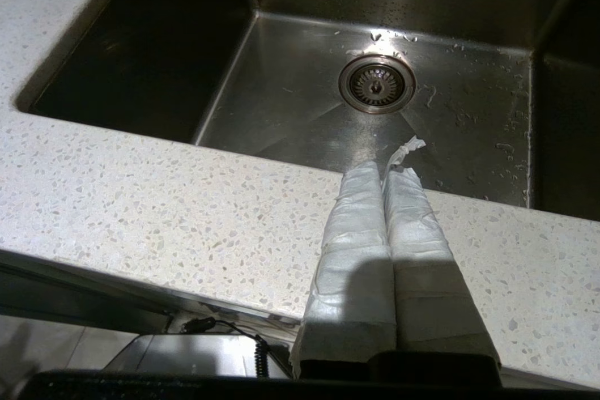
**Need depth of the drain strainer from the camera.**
55.7 cm.

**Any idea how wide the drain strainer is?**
11.4 cm.

